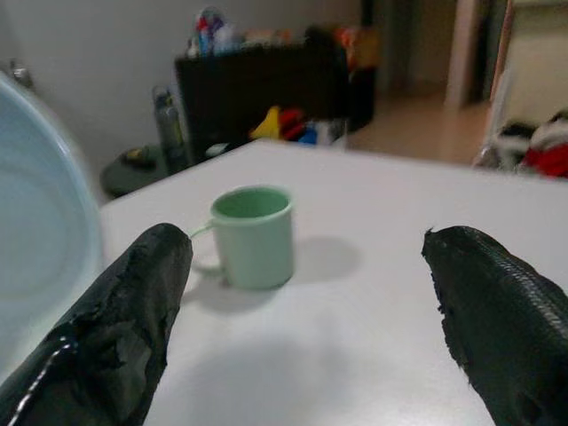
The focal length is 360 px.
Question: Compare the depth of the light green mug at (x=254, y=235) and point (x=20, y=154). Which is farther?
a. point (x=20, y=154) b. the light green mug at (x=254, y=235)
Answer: b. the light green mug at (x=254, y=235)

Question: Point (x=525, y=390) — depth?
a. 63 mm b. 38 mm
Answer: a. 63 mm

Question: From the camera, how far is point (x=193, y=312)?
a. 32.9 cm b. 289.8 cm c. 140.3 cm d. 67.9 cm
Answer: a. 32.9 cm

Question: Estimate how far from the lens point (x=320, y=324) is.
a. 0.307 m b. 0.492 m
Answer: a. 0.307 m

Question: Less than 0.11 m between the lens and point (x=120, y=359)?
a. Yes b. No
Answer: a. Yes

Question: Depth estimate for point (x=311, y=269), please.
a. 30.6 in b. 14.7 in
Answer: b. 14.7 in

